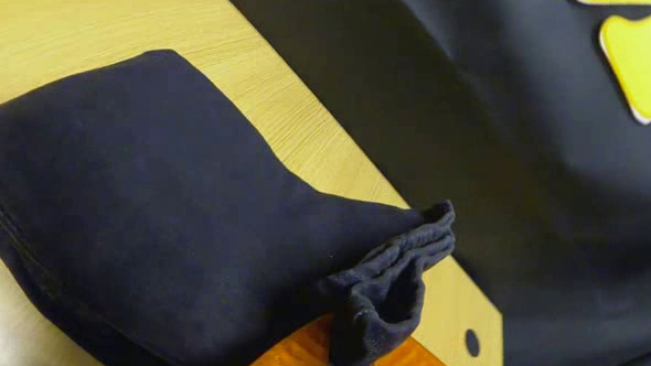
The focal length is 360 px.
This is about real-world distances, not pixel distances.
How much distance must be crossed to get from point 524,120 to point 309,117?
275mm

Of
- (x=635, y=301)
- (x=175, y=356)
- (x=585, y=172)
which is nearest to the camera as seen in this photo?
(x=175, y=356)

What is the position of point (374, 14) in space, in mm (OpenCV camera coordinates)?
(49, -206, 339)

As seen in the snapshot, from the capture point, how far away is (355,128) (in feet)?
1.518

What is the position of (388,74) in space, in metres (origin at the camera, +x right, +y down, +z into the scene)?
(0.071, -0.142, 0.384)

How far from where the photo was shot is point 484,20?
0.979 ft

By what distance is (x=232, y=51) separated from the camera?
41.2cm

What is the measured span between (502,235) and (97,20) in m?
0.600

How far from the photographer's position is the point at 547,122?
33.8 centimetres

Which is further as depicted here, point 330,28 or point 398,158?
point 398,158

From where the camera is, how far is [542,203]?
1.334 ft

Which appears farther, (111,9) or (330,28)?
(330,28)

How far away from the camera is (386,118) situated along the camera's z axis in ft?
1.407

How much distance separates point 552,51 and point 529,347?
0.707 m

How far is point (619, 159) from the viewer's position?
0.323 m

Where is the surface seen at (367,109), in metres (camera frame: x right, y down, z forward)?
(0.052, -0.105, 0.432)

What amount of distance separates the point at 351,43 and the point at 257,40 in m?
0.166

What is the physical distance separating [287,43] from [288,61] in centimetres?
2.8

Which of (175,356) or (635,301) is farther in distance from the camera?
(635,301)

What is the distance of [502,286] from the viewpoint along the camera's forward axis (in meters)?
0.539

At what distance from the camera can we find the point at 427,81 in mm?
368

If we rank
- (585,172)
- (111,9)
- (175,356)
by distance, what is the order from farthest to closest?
(585,172) → (111,9) → (175,356)

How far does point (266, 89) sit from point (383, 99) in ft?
0.484
